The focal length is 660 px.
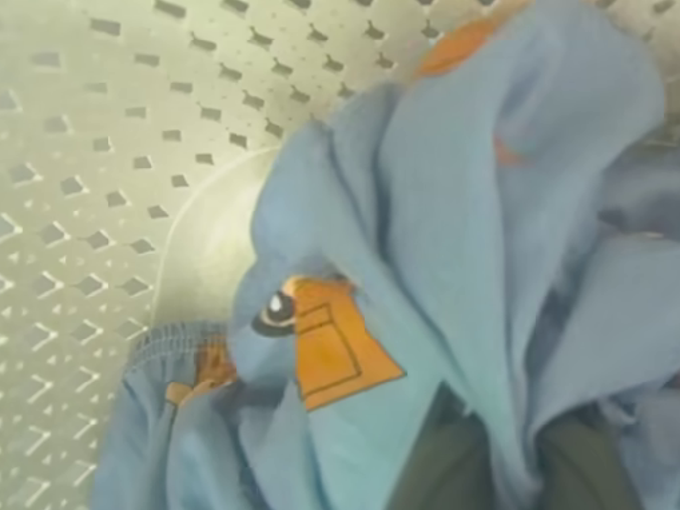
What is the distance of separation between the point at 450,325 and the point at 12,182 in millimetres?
111

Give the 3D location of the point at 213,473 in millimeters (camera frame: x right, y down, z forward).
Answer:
(-27, 50, 162)

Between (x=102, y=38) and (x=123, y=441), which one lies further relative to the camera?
(x=123, y=441)

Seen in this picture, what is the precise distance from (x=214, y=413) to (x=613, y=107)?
0.120 metres

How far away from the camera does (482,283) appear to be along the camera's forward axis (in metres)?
0.087

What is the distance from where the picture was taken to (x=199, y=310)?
8.79 inches

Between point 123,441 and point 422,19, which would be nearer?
point 422,19

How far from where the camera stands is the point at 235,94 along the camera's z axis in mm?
177

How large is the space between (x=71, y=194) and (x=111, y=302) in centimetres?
3.5

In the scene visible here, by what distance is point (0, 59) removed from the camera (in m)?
0.140

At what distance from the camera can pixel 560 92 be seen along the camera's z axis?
10.5 cm

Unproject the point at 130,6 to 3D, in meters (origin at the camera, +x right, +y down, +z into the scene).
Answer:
(-0.038, -0.046, 0.137)

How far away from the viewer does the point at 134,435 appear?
0.198m

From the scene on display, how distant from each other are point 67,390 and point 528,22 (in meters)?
0.146

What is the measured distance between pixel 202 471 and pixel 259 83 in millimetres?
93

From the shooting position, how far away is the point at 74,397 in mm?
191

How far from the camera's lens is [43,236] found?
17.4cm

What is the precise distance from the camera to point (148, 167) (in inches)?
7.53

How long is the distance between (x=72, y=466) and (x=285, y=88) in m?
0.111

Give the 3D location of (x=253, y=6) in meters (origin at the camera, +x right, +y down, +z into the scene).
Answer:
(-0.016, -0.049, 0.139)
